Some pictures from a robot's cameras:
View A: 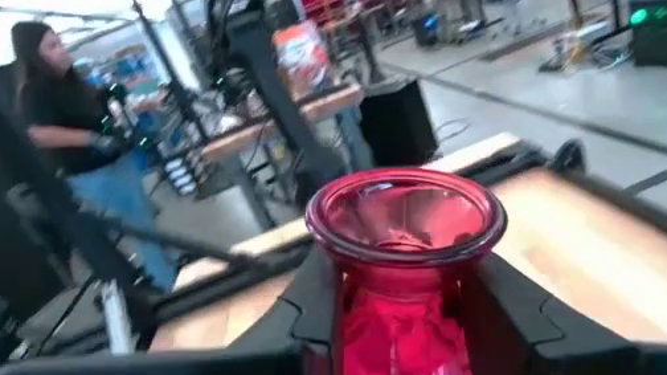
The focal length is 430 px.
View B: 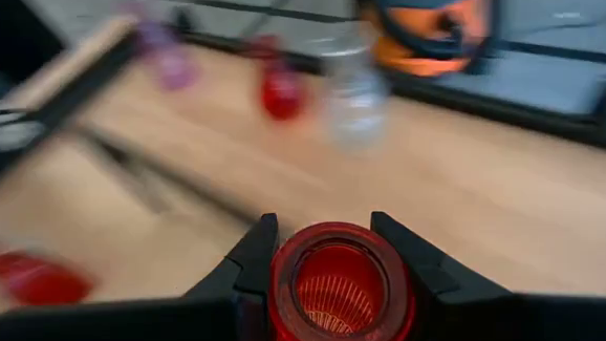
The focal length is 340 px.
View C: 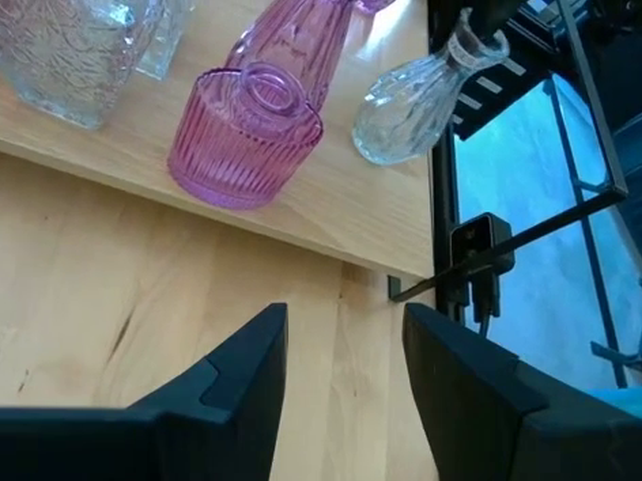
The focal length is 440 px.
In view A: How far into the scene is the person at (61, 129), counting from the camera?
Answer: 2.29 metres
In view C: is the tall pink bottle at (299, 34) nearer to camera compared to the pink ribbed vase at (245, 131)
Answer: no
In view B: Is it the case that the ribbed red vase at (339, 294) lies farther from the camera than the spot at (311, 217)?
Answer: no
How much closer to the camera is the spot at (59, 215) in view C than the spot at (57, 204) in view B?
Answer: 0.21 metres
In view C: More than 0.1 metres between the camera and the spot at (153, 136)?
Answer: yes
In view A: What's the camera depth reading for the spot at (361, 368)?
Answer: 0.09 metres
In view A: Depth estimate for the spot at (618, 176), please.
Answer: 2.06 metres
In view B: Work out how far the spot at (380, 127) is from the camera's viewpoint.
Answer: 0.39 metres
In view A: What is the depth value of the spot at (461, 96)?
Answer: 4.17 metres
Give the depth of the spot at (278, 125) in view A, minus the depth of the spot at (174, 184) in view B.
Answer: 0.24 metres
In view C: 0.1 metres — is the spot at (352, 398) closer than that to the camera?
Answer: no
